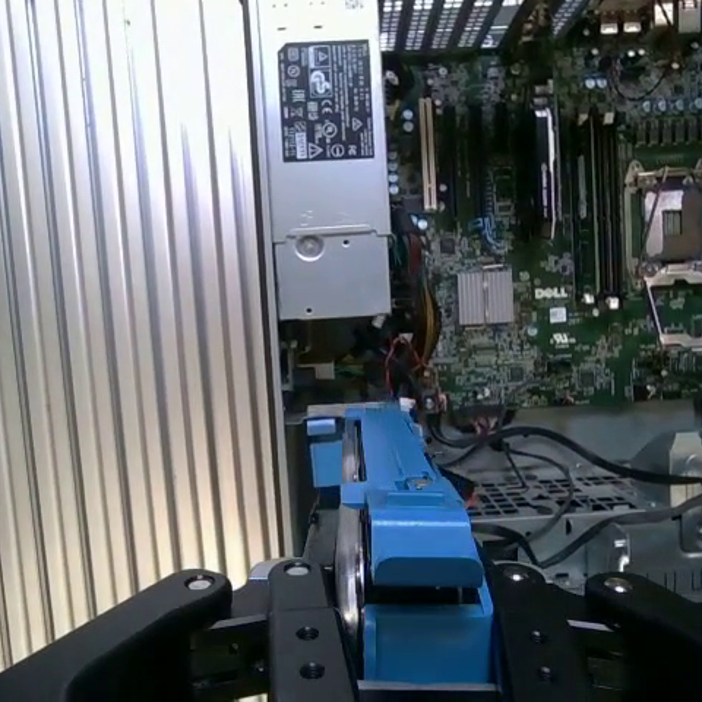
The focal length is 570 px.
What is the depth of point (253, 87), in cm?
31.0
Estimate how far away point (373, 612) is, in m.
0.10
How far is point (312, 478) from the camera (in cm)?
34.1
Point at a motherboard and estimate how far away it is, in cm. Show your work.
Position in the image: (587, 186)
Endpoints: (583, 43), (598, 404)
Span in pixels = √((598 - 583)² + (404 - 43)²) = 361 px
Actual span ≈ 28.9 cm
Depth = focal length · actual span / span in pixels = 570 · 28.9 / 361 = 45.6 cm
